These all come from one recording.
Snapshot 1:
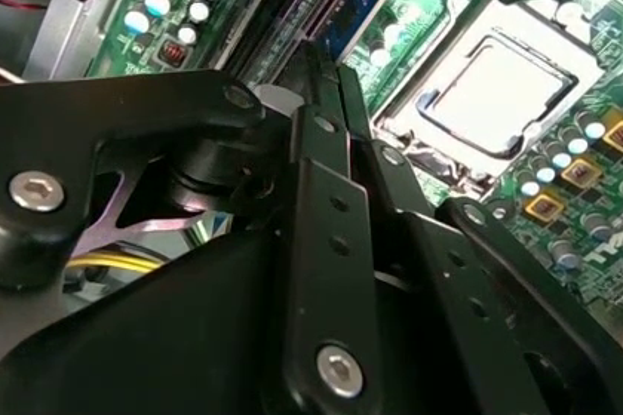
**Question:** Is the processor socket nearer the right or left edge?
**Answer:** Right

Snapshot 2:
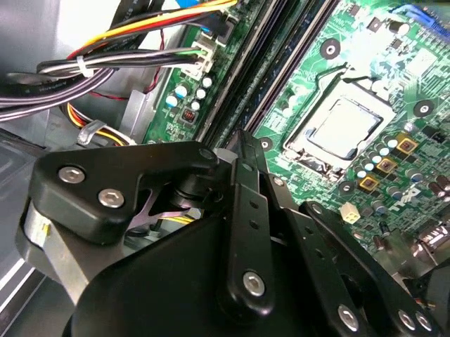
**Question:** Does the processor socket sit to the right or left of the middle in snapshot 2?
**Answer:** Right

